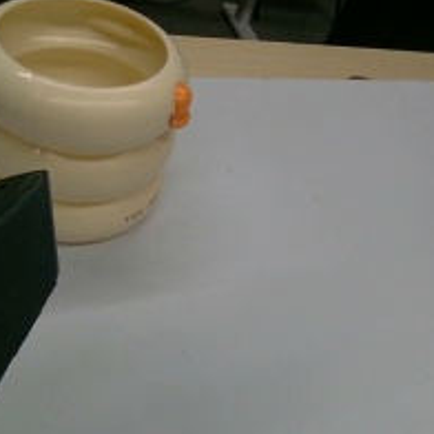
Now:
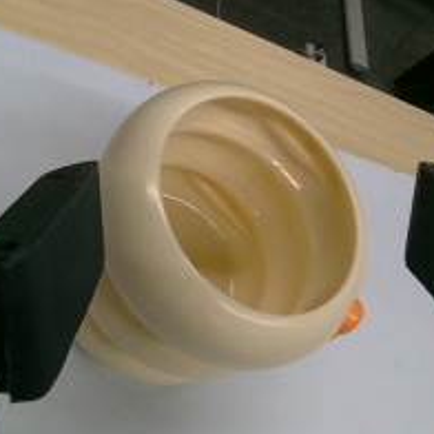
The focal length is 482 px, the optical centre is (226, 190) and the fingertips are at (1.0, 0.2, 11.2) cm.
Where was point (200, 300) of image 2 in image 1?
[37, 90]
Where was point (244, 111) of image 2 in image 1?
[69, 22]
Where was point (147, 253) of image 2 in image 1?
out of view
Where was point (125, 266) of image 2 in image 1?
out of view
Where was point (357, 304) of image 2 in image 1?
[183, 85]
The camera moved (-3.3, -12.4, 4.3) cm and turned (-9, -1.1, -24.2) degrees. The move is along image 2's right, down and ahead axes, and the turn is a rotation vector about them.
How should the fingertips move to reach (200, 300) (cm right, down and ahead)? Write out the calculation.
Match in image 1: (37, 90)
Lens distortion: small
Corrected for the turn = (37, 90) rotated by (9, 1.1, 24.2) degrees = (113, -61)
Disparity in y = -61 − 300 = -361 px
Pixels from centre = -61 − 190 = -251 px
Depth = (focal length × move down − pixels from centre × move ahead) ÷ disparity = (482 × (-12.4) − (-251) × 4.3) ÷ (-361) = (-5976.8 − (-1079.3)) ÷ (-361) = -4897.5 ÷ (-361) = 13.6 cm
Right of the camera = (x − centre x) × depth ÷ focal length = (200 − 226) × 13.6 ÷ 482 = -0.7 cm
Down from the camera = (y − centre y) × depth ÷ focal length = (300 − 190) × 13.6 ÷ 482 = 3.1 cm
Offset = (right, down, depth) − fingertips = (-0.7, 3.1, 13.6) − (1.0, 0.2, 11.2) = (-1.7, 2.9, 2.4) cm
Would closing now pinch that exact spot? no
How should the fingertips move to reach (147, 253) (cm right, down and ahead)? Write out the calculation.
Match in image 1: out of view, so can't triangulate
Estimated depth ≈ 13.7 cm
Right of the camera = (x − centre x) × depth ÷ focal length = (147 − 226) × 13.7 ÷ 482 = -2.2 cm
Down from the camera = (y − centre y) × depth ÷ focal length = (253 − 190) × 13.7 ÷ 482 = 1.8 cm
Offset = (right, down, depth) − fingertips = (-2.2, 1.8, 13.7) − (1.0, 0.2, 11.2) = (-3.2, 1.6, 2.5) cm
Would closing now pinch that exact spot? no
